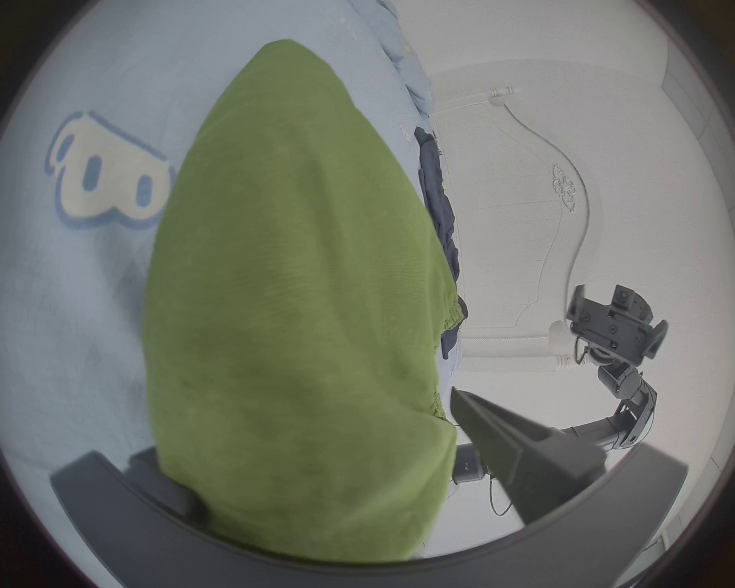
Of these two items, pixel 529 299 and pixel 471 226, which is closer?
pixel 529 299

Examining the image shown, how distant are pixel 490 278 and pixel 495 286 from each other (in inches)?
1.54

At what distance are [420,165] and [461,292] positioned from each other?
0.539 m

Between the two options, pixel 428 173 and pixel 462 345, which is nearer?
pixel 428 173

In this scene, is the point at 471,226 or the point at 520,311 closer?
the point at 520,311

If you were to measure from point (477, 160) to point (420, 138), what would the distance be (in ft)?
1.733

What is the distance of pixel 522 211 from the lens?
646 millimetres

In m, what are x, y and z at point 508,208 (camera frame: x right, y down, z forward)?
(0.585, -0.358, 0.676)

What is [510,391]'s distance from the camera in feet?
1.992

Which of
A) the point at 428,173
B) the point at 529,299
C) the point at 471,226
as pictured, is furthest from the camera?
the point at 471,226

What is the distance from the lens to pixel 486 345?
703 mm

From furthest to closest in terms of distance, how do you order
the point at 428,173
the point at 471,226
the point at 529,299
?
the point at 471,226 > the point at 529,299 > the point at 428,173

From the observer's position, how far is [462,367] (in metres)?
0.726

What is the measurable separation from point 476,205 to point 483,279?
0.324 meters

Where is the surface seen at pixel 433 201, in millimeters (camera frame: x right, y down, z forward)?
(153, -214, 419)

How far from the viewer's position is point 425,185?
418 millimetres

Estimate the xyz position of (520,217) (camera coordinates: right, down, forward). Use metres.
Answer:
(0.621, -0.313, 0.651)

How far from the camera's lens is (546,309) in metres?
0.590

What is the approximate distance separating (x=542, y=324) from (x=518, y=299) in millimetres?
134

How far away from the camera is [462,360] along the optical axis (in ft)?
2.414

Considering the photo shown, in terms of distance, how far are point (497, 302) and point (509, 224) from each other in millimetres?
321

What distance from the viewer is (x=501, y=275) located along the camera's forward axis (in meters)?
0.689

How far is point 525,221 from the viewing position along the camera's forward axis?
25.26 inches
